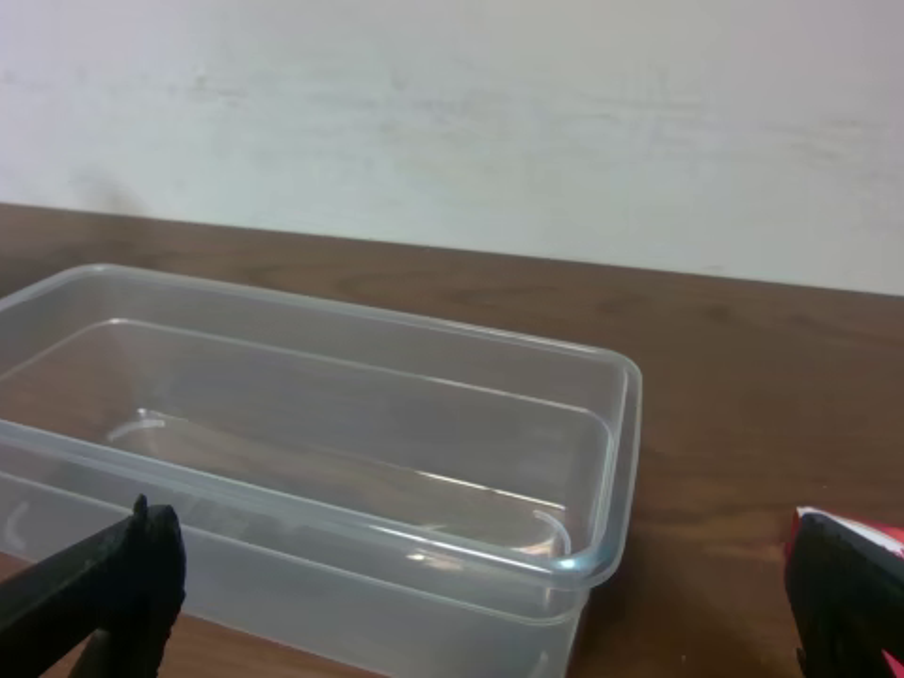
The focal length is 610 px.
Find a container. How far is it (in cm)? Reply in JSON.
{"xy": [387, 452], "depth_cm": 34.7}
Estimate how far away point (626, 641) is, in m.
0.266
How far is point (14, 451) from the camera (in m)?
0.243
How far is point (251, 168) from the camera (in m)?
0.626
